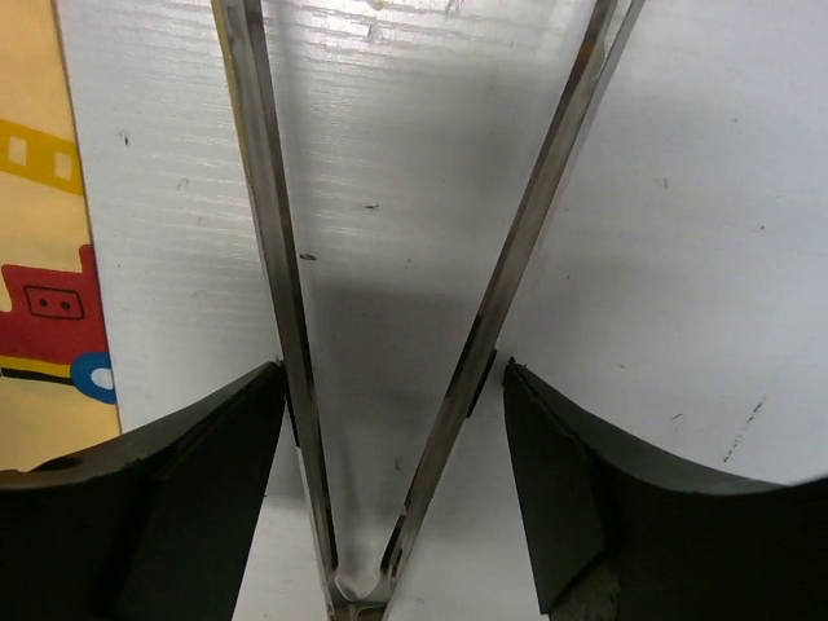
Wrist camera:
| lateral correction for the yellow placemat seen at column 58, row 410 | Left |
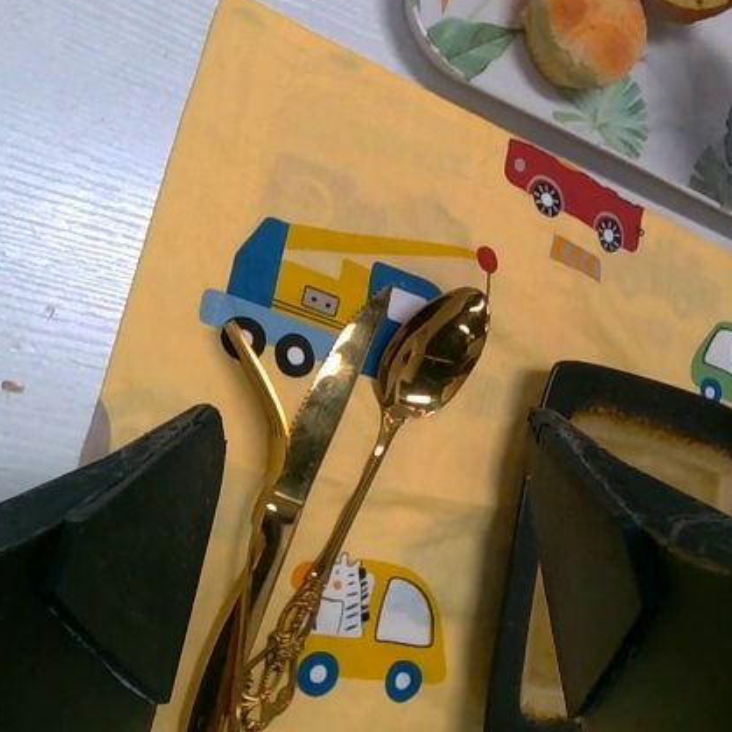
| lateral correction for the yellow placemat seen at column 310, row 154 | Left |
